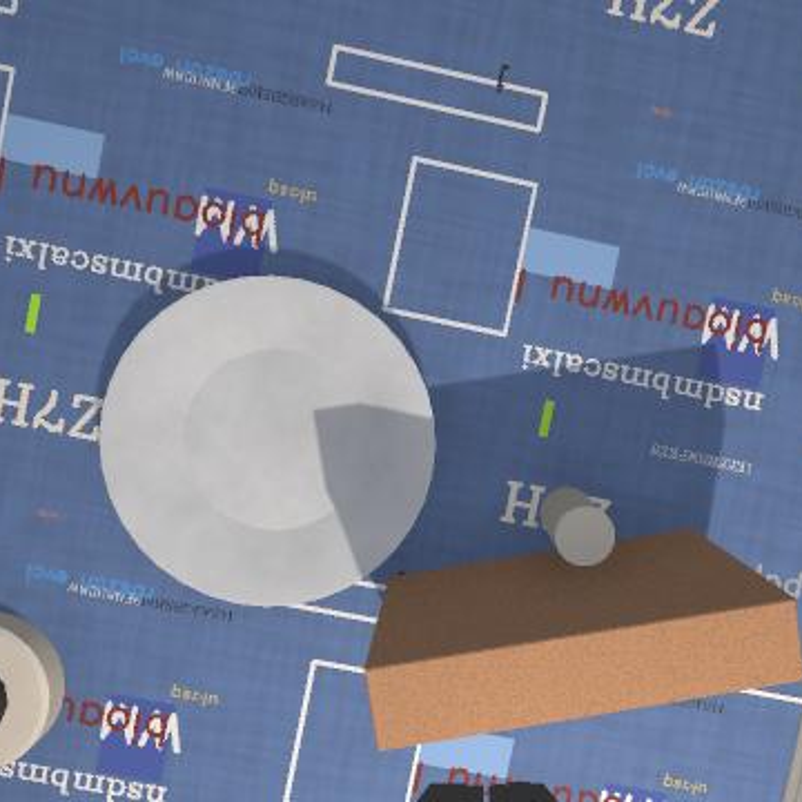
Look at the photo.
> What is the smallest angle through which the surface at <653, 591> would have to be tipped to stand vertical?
0°.
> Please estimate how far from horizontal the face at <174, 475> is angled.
23°.
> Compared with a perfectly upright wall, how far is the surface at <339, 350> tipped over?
67°.
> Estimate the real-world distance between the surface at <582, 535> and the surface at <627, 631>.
80 millimeters.
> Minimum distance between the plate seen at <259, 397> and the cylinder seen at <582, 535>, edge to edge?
69 millimeters.
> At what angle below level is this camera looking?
85°.
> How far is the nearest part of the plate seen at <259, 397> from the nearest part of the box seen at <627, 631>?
12 millimeters.
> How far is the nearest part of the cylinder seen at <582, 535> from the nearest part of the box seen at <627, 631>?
5 millimeters.
